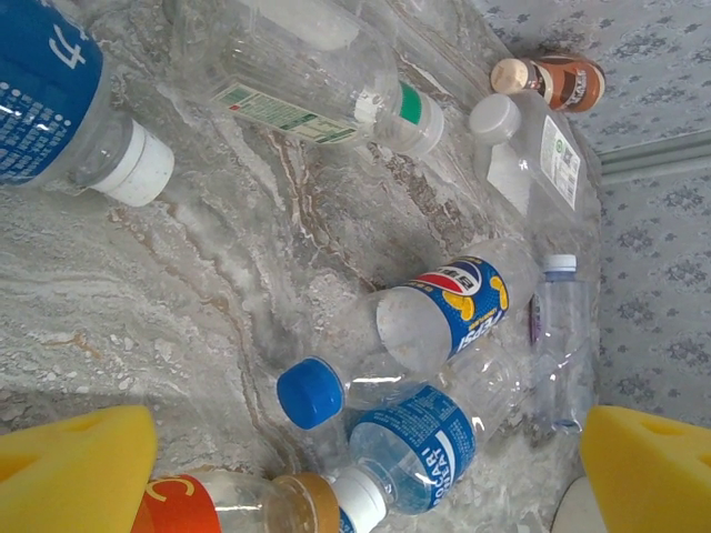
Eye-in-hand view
Query: Starting at the camera, which would the arm touch after the longer straight move, the orange bottle at pixel x=211, y=505 or the Pepsi bottle at pixel x=450, y=311?
Result: the Pepsi bottle
Query: If things can only be pushed rightward in the camera's view, which of the orange bottle at pixel x=211, y=505 or the Polar bottle at pixel x=417, y=439 should be pushed to widen the gap between them?
Result: the Polar bottle
Query: In a depth visualization where nearer surfaces are drawn brighter, which would appear brighter, the orange bottle at pixel x=211, y=505 or the Pepsi bottle at pixel x=450, y=311?
Result: the orange bottle
Query: Working up from the photo's lower edge, would the Pepsi bottle at pixel x=450, y=311 be met sooner than the orange bottle at pixel x=211, y=505?
Result: no
Query: Suppose the camera were aimed squarely at the Pepsi bottle at pixel x=450, y=311. Which way, right or left, should it pan to center the orange bottle at pixel x=211, y=505?
Result: left
Query: From the camera's view, which side of the Pepsi bottle at pixel x=450, y=311, left or right, is nearer to the gripper?
Result: left
